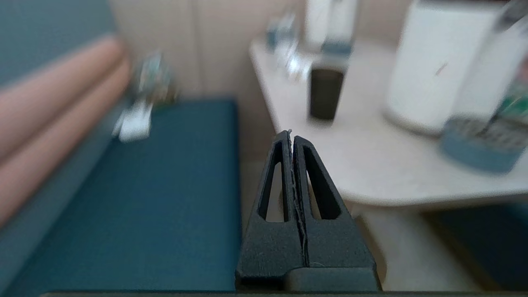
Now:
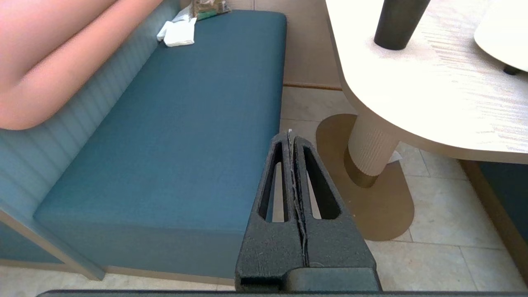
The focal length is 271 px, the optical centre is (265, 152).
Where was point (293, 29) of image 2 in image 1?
[242, 111]
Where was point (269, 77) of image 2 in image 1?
[224, 157]
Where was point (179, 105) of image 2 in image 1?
[138, 197]
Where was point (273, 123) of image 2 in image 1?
[234, 200]
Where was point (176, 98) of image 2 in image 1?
[134, 190]
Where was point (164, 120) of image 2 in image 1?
[123, 215]
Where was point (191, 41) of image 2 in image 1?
[146, 135]
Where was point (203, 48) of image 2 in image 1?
[160, 138]
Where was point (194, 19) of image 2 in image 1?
[147, 113]
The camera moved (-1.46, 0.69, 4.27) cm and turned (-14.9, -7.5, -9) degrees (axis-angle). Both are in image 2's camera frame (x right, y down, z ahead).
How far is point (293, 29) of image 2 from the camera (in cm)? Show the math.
In image 1: (242, 111)
Lens distortion: small
With the camera's turn undone = (242, 111) rotated by (14.9, 7.5, 9) degrees = (290, 34)
Shift in y = 34 - 29 = 5 px, too small to triangulate
Depth by eye: about 149.5 cm
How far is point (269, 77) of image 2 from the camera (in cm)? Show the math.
In image 1: (224, 157)
Lens distortion: small
With the camera's turn undone = (224, 157) rotated by (14.9, 7.5, 9) degrees = (264, 82)
Shift in x = 264 - 269 = -5 px, too small to triangulate
Depth by eye: about 93.0 cm
